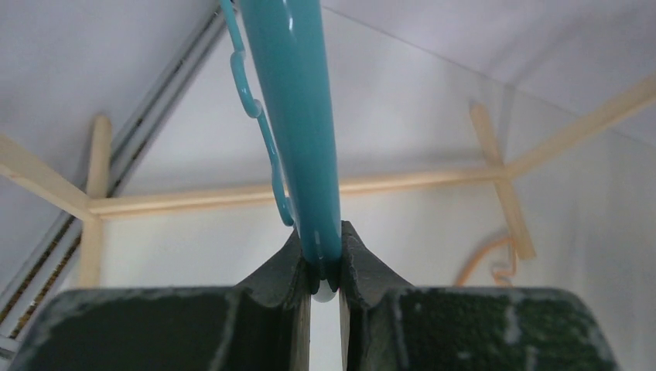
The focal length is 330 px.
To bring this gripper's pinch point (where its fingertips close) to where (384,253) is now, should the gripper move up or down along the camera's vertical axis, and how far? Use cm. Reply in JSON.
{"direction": "down", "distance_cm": 7.7}

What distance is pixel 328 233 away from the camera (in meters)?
0.10

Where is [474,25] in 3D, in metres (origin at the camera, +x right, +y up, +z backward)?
(0.247, 0.276, -0.562)

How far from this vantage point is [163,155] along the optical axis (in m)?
0.47

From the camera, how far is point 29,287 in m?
0.39

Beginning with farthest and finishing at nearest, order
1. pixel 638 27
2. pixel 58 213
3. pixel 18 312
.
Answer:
pixel 638 27, pixel 58 213, pixel 18 312

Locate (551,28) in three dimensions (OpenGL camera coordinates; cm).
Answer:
(35.7, 25.4, -52.7)

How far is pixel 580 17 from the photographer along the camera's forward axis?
50.0 centimetres

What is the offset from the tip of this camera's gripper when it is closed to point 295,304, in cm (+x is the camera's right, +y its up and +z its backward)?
(-0.5, -0.7, 8.0)

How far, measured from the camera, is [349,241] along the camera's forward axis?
0.11 m

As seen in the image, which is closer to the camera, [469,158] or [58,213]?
[58,213]

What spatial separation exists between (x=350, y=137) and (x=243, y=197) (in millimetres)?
196

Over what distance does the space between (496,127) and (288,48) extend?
2.069 ft

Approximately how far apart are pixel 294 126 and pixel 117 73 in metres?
0.49

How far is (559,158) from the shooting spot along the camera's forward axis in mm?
604

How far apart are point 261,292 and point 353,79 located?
21.65 inches

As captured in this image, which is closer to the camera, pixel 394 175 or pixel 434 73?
pixel 394 175

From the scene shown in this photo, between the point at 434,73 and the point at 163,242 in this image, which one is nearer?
the point at 163,242

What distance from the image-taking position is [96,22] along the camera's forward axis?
386 mm

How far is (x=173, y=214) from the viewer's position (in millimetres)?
441

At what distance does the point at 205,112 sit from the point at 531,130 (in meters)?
0.58

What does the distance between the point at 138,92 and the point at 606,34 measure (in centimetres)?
72.8

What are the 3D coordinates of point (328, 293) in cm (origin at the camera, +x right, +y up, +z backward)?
(0.0, -3.8, -11.7)

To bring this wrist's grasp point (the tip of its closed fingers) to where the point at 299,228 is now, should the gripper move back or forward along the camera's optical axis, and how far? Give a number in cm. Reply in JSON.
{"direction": "back", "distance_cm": 5.1}

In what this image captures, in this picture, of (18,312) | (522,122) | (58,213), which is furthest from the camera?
(522,122)

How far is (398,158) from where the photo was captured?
53.8 centimetres

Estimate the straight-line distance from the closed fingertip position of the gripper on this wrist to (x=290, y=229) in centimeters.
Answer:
32.3
